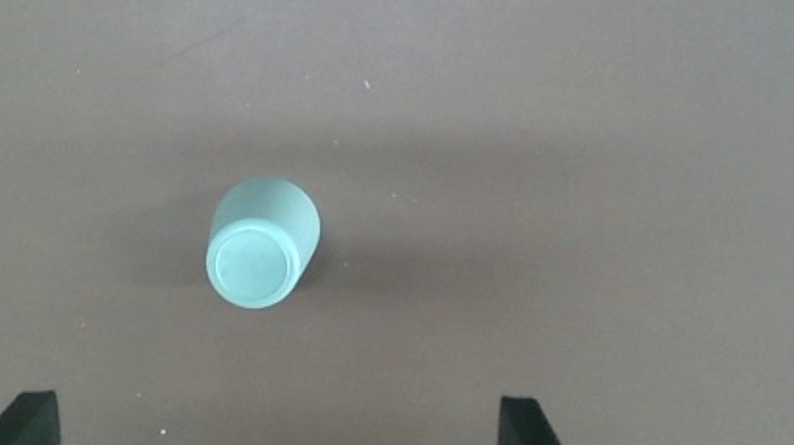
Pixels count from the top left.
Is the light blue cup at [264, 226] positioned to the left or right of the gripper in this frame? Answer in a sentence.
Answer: Aligning the TCP with the light blue cup at [264, 226] requires a shift to the left.
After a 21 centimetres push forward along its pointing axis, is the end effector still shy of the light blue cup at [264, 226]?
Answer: Yes
